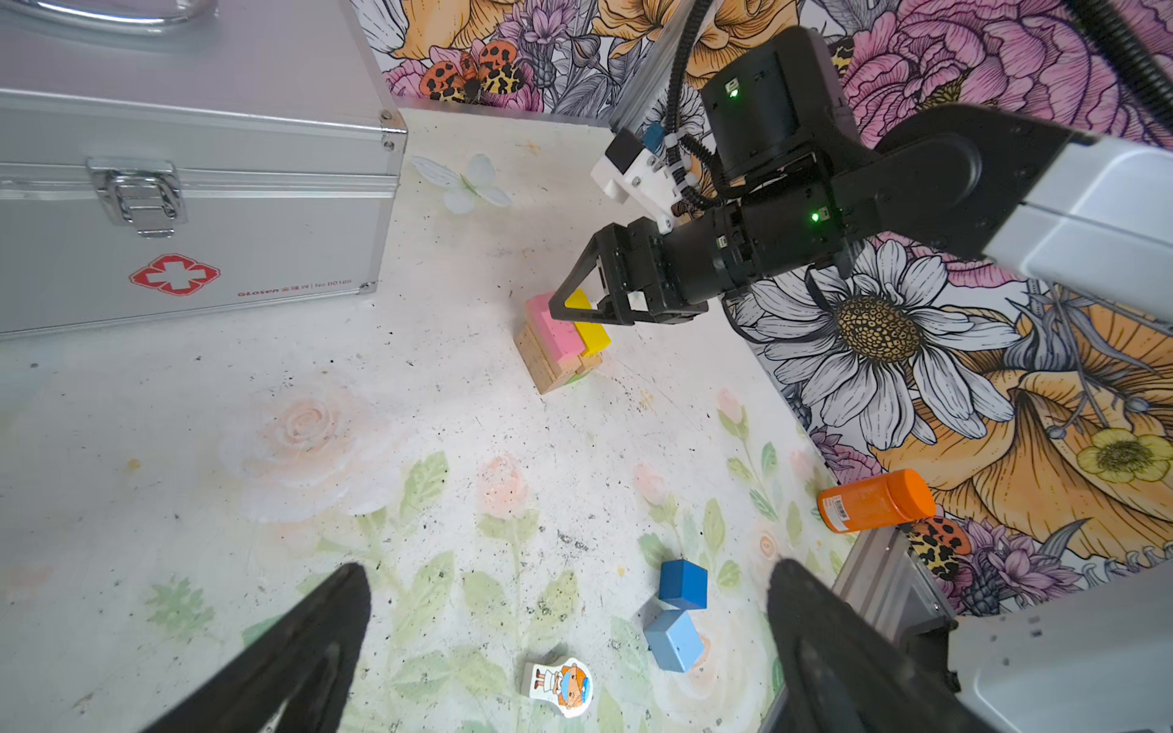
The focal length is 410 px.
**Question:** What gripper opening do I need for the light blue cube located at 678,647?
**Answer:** 1.6 in.

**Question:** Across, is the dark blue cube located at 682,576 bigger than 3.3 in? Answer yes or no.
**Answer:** No.

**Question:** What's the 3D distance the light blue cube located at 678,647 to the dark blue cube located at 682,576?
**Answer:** 2.0 in.

